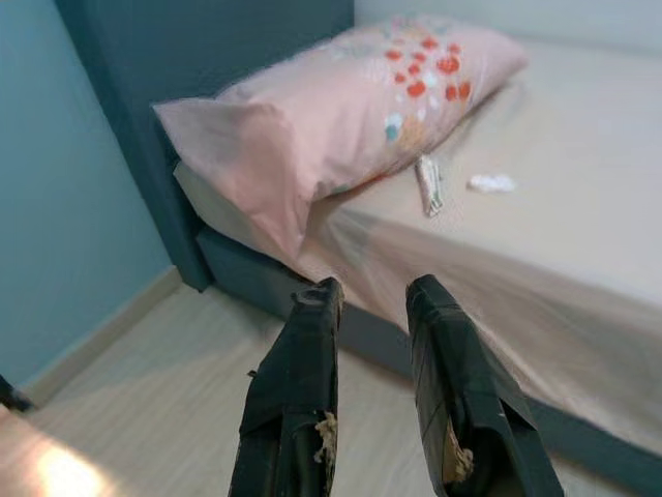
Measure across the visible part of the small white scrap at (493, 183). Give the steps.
Physical size ≈ 7.3 cm
Opposite edges: (468, 184), (514, 183)
Apparent size = √((514 - 468)² + (184 - 183)²) = 46 px
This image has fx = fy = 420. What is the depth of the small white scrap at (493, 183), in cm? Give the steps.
Distance from the camera = focal length × physical size / apparent size = 420 × 7.3 / 46 = 66.7 cm
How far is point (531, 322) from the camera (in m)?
0.591
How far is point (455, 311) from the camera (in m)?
0.085
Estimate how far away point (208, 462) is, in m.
0.805
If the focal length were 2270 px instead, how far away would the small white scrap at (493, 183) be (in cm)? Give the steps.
Distance from the camera = focal length × physical size / apparent size = 2270 × 7.3 / 46 = 360.2 cm
